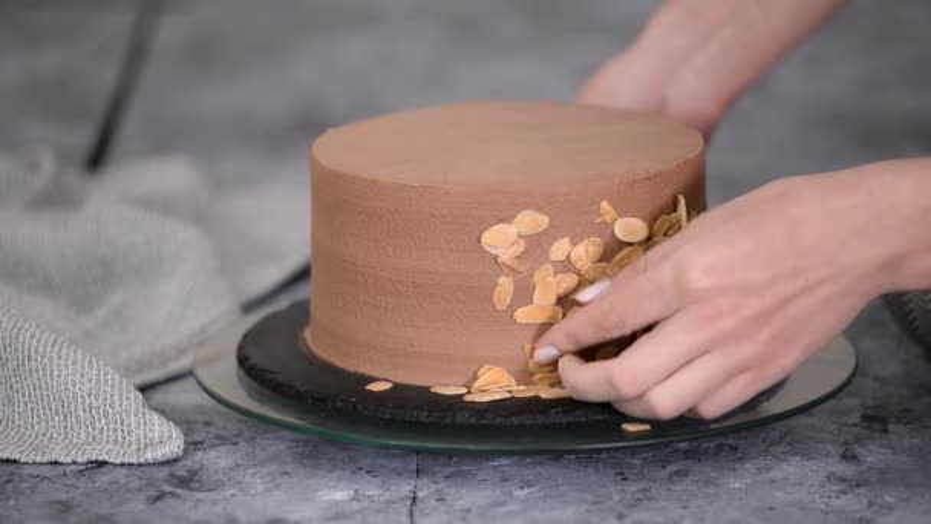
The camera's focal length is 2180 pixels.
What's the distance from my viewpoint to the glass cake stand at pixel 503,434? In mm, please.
It's about 950 mm away.
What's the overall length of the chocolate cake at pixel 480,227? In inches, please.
around 7.6 in
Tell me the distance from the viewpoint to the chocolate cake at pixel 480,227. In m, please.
It's roughly 0.973 m from the lens.
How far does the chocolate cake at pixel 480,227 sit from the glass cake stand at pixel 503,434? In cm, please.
It's about 9.4 cm.
